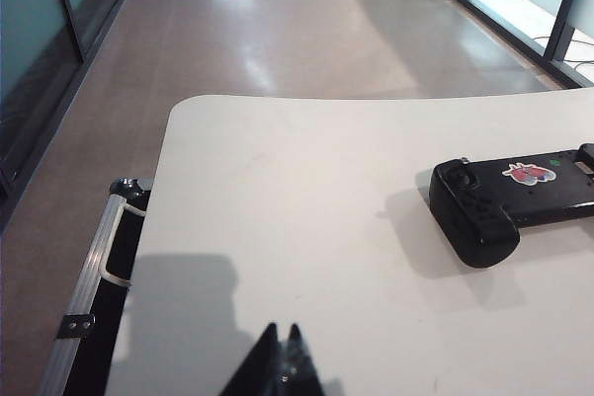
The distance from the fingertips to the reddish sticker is 40.4 cm.
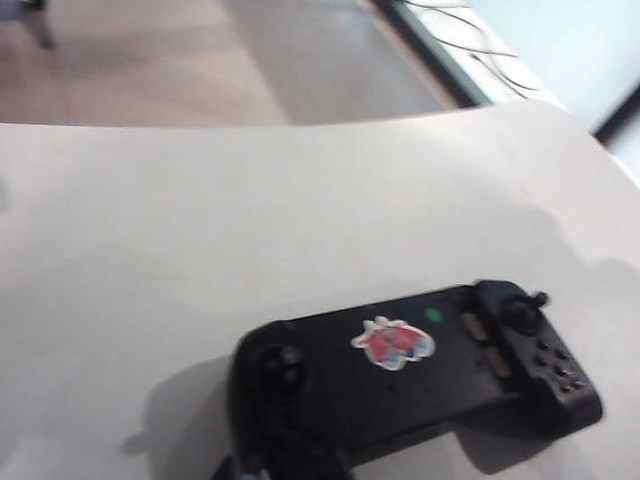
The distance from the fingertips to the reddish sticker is 22.1 cm.
